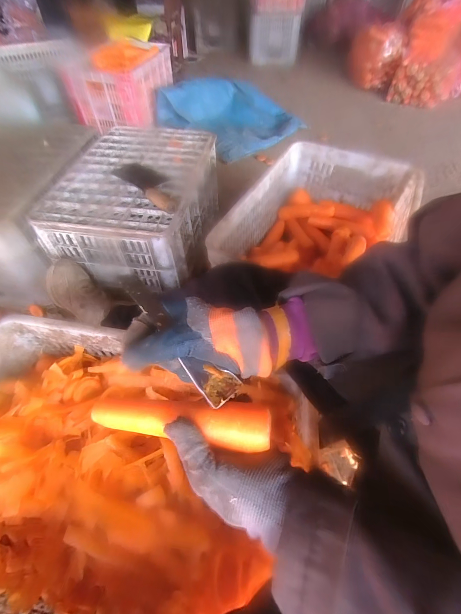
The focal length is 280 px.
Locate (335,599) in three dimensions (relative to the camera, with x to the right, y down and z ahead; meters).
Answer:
(0.067, 0.188, 0.183)

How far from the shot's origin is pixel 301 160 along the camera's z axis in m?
0.793

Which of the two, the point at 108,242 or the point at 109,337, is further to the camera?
the point at 108,242

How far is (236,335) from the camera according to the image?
254 millimetres

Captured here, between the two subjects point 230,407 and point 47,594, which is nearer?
point 230,407

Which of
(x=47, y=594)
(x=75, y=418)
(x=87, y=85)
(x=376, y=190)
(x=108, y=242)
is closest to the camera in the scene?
(x=47, y=594)

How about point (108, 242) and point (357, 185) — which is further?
point (357, 185)

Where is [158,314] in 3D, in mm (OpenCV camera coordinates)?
(-73, 8, 289)

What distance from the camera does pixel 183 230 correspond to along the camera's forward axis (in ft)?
2.195

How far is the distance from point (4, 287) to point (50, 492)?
59.5 cm

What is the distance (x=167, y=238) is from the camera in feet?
1.943

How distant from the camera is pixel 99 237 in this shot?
60.5cm

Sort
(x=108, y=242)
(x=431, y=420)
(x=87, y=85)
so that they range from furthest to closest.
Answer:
1. (x=87, y=85)
2. (x=108, y=242)
3. (x=431, y=420)

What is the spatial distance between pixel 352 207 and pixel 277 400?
639 millimetres

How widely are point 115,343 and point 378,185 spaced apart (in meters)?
0.777

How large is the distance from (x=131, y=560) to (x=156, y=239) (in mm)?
510

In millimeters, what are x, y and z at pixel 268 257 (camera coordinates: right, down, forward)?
(98, -128, 736)

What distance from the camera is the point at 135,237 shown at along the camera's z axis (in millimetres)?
588

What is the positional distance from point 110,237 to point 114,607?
0.580m

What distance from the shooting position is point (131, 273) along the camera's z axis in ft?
2.240

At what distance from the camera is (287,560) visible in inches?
7.94

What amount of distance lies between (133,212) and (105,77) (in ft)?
3.465

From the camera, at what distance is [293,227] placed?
0.851 m
